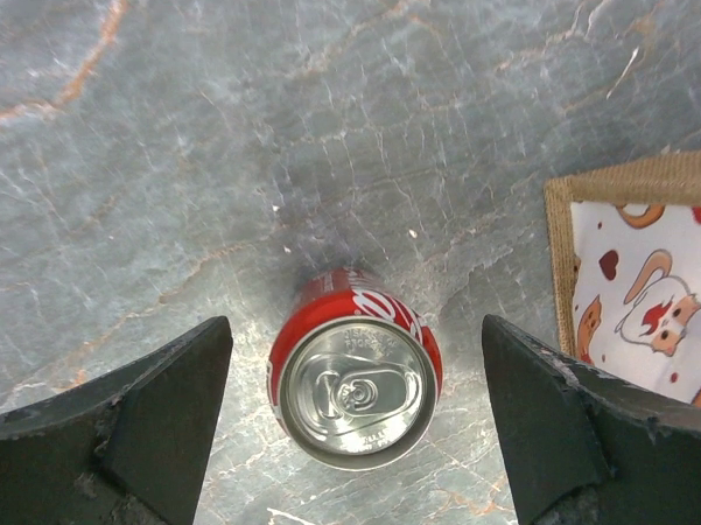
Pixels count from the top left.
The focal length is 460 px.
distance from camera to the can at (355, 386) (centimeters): 15.2
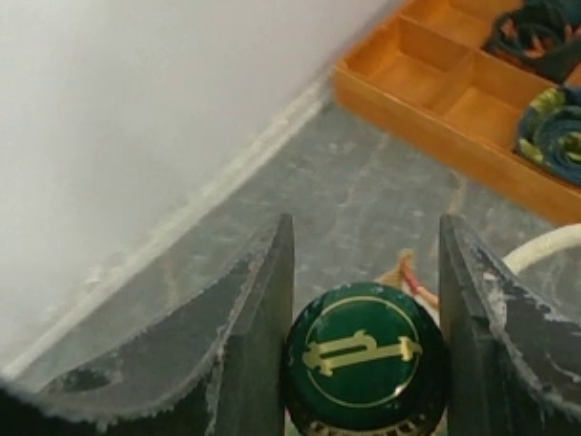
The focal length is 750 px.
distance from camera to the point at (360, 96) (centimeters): 63.1
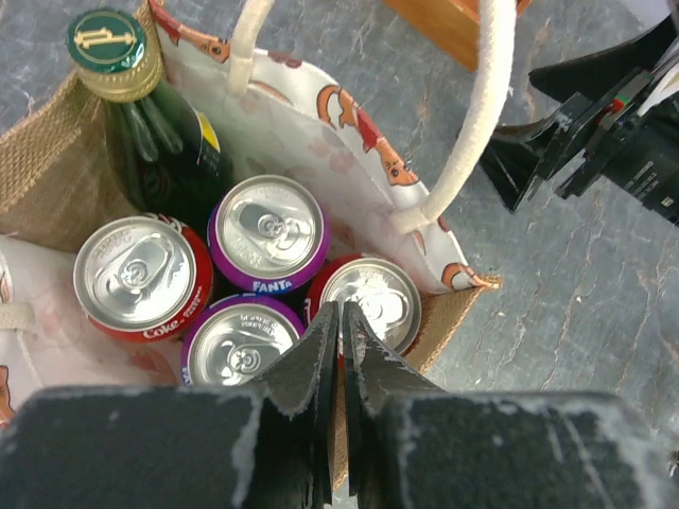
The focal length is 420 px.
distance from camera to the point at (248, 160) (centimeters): 26.9
